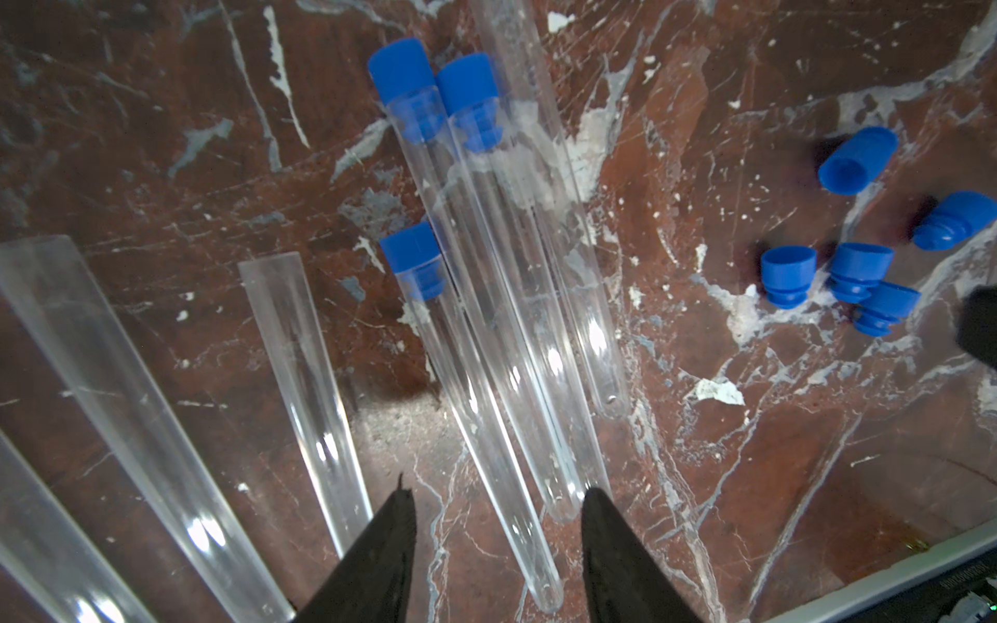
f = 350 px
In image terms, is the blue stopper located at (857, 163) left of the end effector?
No.
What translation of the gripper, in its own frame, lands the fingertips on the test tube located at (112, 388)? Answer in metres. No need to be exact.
You'd move 0.12 m to the left, 0.02 m up and 0.02 m forward.
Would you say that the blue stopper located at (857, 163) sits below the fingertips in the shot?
No.
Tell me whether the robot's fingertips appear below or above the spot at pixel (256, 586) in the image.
The robot's fingertips appear above the spot at pixel (256, 586) in the image.
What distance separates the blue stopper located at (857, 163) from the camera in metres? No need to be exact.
0.12 m.
